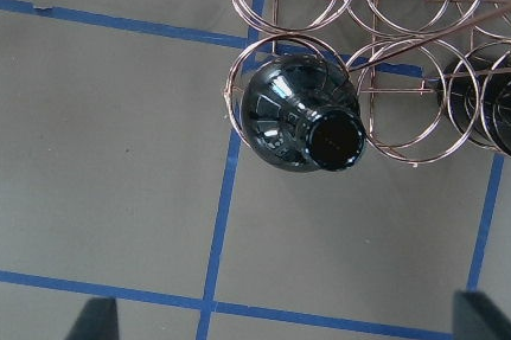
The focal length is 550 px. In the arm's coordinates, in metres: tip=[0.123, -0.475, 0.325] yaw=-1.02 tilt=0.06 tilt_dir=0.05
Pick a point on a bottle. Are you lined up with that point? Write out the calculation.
Bottle: pixel (318, 138)
Where the gripper would land: (244, 156)
Gap right in the picture ≈ 0.023 m
Gap up in the picture ≈ 0.041 m
Picture right, in the arm's axes = (cos(yaw), sin(yaw)) = (cos(-1.02), sin(-1.02)) = (0.523, -0.852)
Picture up, in the arm's axes = (-sin(yaw), cos(yaw)) = (0.852, 0.523)
Move = gap right × picture right + gap up × picture up = 0.023 × (0.523, -0.852) + 0.041 × (0.852, 0.523) = (0.047, 0.002) m
New position = tip + move = (0.123, -0.475) + (0.047, 0.002) = (0.170, -0.473) m
Length of the move = √(0.047² + 0.002²) = 0.047 m
Lined up (within 0.02 m)? 0.047 ≥ 0.02, so no
